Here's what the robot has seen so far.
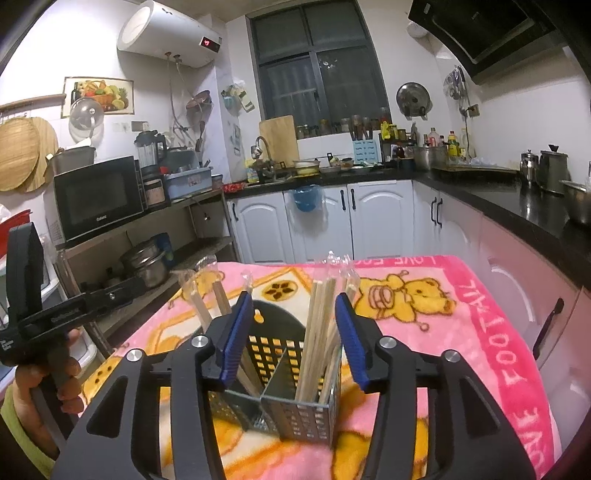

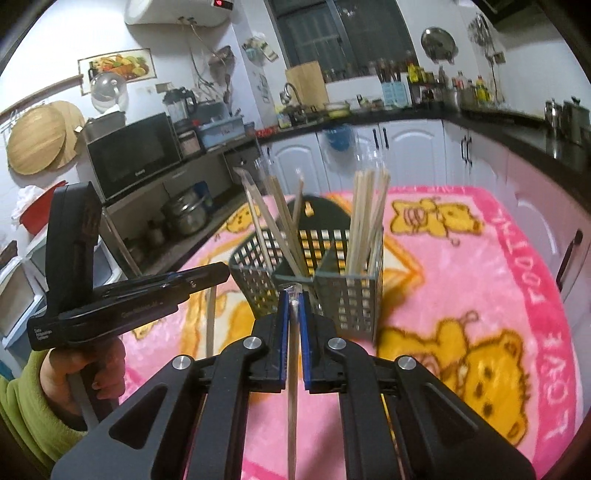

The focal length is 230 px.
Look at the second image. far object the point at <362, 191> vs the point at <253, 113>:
The point at <253, 113>
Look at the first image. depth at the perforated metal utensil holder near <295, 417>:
0.17 meters
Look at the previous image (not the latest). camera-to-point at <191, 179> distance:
1.29 meters
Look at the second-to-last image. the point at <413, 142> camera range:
1.48 meters
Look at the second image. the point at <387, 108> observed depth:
1.32 meters
